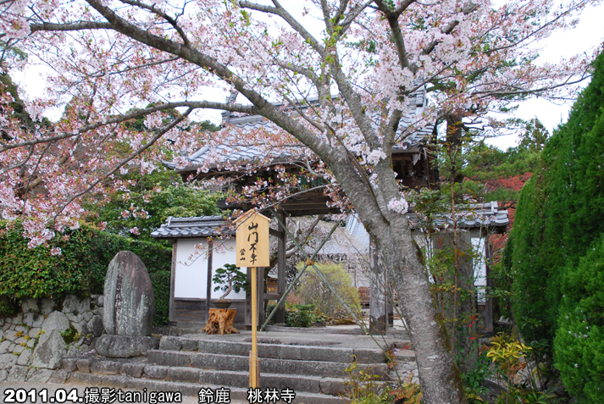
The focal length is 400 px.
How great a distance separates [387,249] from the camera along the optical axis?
8.91 ft

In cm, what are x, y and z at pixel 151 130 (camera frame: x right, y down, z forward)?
(-198, -93, 522)

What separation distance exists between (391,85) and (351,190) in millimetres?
830

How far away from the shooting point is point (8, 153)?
16.2 feet

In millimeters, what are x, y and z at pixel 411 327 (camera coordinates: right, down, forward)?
(707, 811, 2567)

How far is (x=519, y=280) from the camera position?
3.41 meters

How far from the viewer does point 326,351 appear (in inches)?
207

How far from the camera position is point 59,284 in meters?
6.56

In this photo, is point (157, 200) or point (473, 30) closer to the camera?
point (473, 30)

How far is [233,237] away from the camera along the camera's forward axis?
757cm

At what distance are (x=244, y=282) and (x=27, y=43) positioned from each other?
4810mm

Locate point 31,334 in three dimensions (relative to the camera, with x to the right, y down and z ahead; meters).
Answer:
(-4.57, 2.25, 6.72)

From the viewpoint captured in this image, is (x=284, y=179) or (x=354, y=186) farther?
(x=284, y=179)

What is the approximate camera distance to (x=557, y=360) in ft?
7.14

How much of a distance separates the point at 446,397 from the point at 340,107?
3.50m

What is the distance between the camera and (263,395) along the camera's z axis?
4.70 meters

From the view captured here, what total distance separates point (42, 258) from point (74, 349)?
1599mm

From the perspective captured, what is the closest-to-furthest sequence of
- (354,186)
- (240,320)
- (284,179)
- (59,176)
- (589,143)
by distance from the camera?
(589,143) → (354,186) → (59,176) → (284,179) → (240,320)

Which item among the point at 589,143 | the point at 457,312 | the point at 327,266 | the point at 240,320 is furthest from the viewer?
the point at 327,266

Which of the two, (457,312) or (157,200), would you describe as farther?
(157,200)

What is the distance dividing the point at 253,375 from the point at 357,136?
3.00m

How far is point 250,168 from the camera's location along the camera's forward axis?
5725 millimetres

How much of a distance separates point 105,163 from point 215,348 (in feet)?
10.3
